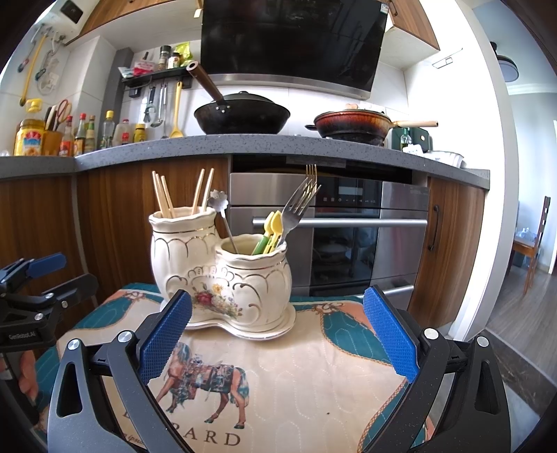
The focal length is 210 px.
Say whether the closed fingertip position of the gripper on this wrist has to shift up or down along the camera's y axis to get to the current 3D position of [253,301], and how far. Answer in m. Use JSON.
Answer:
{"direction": "down", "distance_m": 0.036}

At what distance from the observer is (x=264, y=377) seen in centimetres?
18.1

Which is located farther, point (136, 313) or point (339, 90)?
point (339, 90)

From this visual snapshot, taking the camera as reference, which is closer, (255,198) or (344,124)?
(255,198)

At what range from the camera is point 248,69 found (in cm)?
81.8

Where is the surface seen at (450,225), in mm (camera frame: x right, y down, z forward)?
(622, -15, 595)

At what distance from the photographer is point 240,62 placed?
0.79 m

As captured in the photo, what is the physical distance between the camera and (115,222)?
440mm

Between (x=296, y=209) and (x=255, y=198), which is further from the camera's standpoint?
(x=255, y=198)

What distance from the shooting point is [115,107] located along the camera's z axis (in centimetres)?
74.3

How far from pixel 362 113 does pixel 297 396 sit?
2.599 feet

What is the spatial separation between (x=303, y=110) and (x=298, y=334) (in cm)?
103.8

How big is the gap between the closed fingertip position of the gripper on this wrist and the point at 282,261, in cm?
10.1

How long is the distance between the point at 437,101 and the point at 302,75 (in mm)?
765

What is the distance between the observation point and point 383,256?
1.867 feet

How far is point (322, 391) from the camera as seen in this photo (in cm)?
16.0

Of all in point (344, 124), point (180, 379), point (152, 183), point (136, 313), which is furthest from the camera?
point (344, 124)

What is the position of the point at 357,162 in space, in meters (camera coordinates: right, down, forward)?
(0.236, -0.203, 0.595)

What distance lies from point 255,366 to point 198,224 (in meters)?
0.17

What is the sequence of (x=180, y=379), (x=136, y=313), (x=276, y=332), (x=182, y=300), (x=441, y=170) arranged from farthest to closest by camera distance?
1. (x=441, y=170)
2. (x=136, y=313)
3. (x=276, y=332)
4. (x=180, y=379)
5. (x=182, y=300)

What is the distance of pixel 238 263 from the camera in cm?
20.6

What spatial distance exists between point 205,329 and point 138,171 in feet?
1.32

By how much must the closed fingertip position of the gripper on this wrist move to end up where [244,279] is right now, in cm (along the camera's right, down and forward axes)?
(-3.5, 1.2, 7.7)

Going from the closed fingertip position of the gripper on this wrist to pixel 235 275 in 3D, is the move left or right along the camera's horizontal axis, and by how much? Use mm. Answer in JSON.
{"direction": "left", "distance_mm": 45}

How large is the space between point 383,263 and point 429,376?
1.962 feet

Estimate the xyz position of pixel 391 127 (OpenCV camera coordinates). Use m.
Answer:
(0.443, -0.405, 0.692)

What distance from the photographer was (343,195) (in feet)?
1.68
